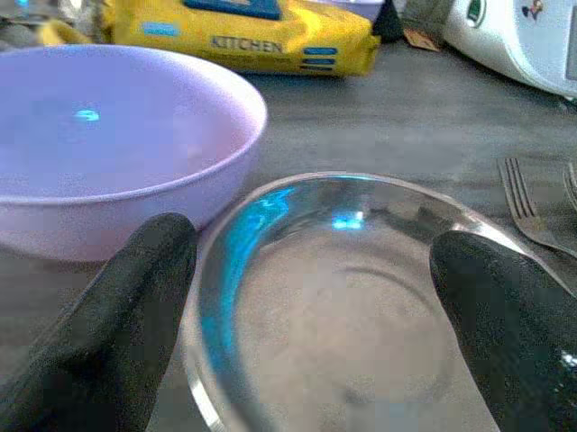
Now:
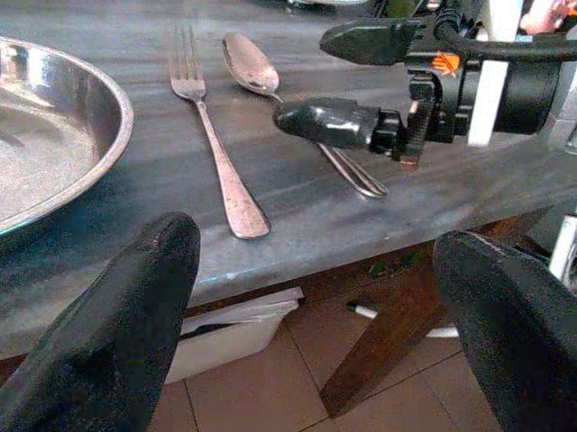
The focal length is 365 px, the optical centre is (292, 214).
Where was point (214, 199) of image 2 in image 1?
out of view
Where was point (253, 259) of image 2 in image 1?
out of view
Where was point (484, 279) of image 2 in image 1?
on the gripper
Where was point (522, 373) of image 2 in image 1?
on the gripper
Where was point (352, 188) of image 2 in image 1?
out of view
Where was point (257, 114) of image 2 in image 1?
out of view
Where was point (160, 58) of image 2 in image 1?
[483, 181]
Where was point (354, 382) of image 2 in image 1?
out of view
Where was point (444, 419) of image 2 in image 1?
out of view
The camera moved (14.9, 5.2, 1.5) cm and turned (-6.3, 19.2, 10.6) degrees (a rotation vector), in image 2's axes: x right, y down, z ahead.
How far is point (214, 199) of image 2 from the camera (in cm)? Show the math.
Same point in image 1: out of view, so can't triangulate
Estimated depth ≈ 19.8 cm
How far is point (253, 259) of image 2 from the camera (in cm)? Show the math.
Same point in image 1: out of view, so can't triangulate
Estimated depth ≈ 17.7 cm
